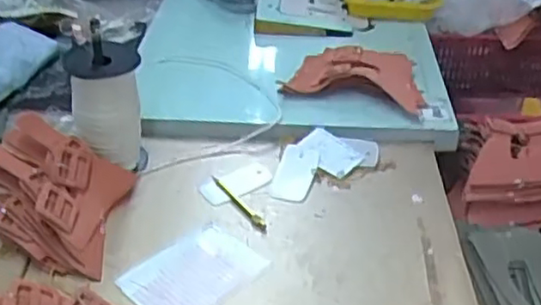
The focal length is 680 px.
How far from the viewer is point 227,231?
2.792 feet

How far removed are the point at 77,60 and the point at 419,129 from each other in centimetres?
49.7

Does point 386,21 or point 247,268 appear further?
point 386,21

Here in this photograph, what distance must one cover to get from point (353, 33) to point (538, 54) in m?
0.724

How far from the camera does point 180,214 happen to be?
0.886 metres

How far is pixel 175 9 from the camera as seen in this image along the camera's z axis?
1282mm

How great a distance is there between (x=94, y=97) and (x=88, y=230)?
187mm

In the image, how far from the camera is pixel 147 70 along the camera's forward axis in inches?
46.14

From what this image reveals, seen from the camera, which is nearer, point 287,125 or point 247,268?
point 247,268

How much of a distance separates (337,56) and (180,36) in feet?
0.968

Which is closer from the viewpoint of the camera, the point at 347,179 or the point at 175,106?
the point at 347,179

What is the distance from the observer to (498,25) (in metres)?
1.704

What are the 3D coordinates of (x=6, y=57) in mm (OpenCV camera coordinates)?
(-420, -152, 1087)

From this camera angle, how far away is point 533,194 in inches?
41.05

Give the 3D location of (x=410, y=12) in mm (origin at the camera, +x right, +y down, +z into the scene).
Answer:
(271, -270, 1311)

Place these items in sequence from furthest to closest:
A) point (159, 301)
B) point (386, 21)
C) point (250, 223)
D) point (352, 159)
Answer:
point (386, 21) → point (352, 159) → point (250, 223) → point (159, 301)

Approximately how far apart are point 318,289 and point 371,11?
69.5 cm

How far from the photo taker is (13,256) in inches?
31.60

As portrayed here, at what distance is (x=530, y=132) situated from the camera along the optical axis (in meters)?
1.096

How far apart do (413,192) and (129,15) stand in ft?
2.382

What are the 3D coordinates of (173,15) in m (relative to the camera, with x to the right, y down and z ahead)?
(-0.179, -0.255, 1.266)

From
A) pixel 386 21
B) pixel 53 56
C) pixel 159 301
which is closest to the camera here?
pixel 159 301

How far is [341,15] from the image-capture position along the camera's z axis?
4.270 ft
